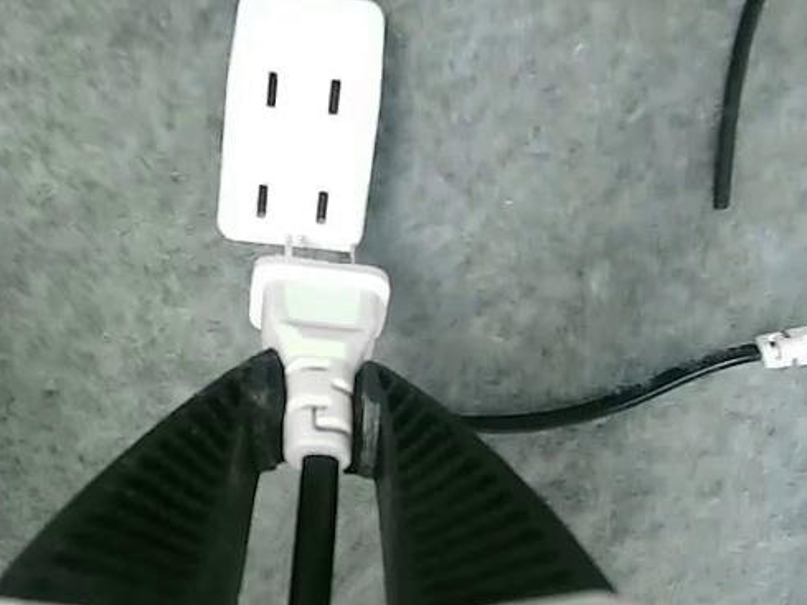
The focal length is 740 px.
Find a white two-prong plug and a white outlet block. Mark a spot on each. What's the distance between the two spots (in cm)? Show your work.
White two-prong plug: at (317, 317), depth ≈ 13.6 cm
White outlet block: at (301, 114), depth ≈ 14.2 cm
Difference across the image ≈ 3.9 cm
Depth difference = 14.2 - 13.6 = 0.6 cm
Distance = √(difference across the image² + depth difference²) = √(3.9² + 0.6²) = 3.9 cm
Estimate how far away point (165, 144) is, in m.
0.17
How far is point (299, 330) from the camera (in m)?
0.13
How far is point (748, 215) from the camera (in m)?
0.18
